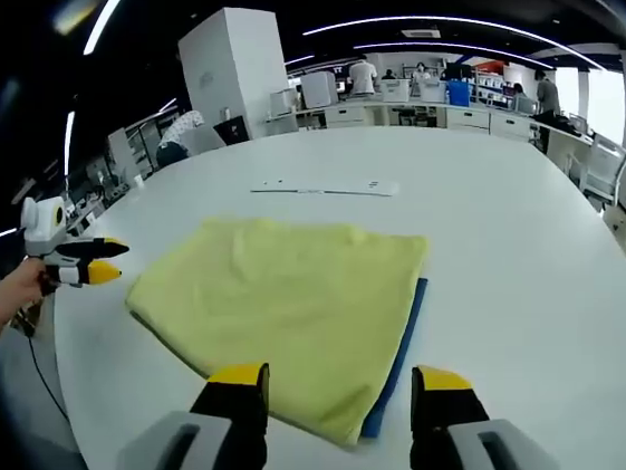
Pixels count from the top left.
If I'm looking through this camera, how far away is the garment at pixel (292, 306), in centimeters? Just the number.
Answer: 20.3
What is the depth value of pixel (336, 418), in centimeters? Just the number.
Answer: 11.4
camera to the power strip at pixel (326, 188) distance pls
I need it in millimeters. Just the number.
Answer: 412
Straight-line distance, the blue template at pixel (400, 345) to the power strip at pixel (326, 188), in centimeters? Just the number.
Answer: 31.4
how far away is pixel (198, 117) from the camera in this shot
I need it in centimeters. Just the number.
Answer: 195.6
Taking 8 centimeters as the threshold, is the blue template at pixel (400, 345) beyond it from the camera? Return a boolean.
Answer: true
